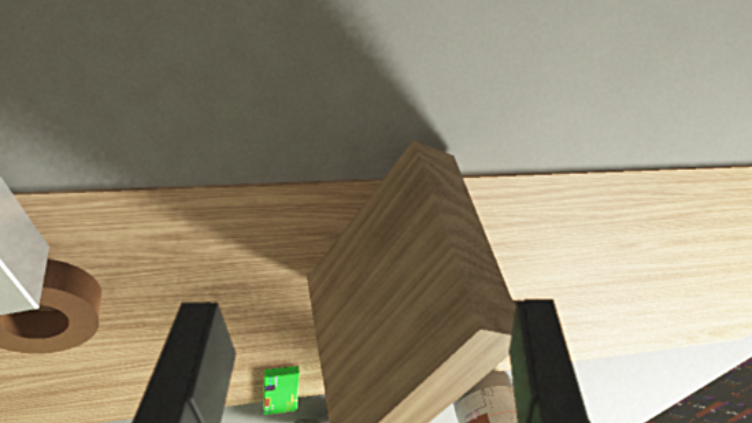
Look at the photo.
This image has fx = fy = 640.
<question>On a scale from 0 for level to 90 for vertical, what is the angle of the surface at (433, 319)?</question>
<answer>90 deg</answer>
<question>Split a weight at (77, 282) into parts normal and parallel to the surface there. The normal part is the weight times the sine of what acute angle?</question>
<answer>0 deg</answer>
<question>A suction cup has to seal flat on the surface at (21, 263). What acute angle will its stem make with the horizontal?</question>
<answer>0 deg</answer>
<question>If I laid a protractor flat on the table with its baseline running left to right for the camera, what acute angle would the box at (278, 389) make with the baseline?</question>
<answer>82 deg</answer>
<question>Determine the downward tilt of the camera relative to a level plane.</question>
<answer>42 deg</answer>
